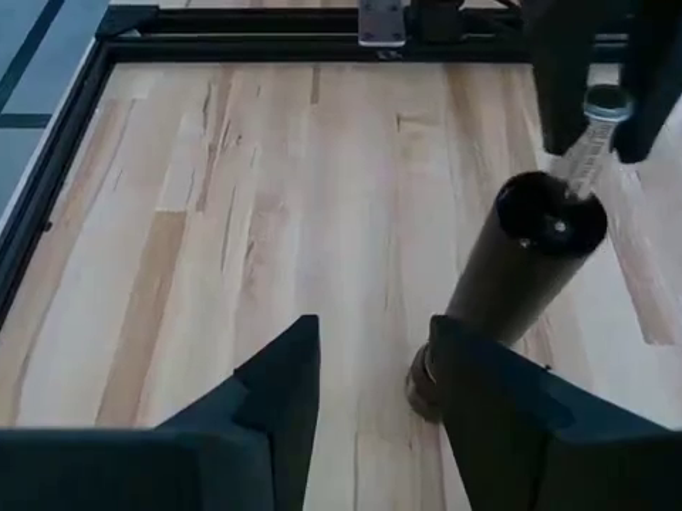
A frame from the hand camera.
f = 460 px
- gap fingertips the silver battery at (586,139) (inches): 3.8
- lateral correction for the black flashlight tube at (522,270): right
- the black flashlight tube at (522,270) along-axis offset from the gripper tips (inches): 2.5
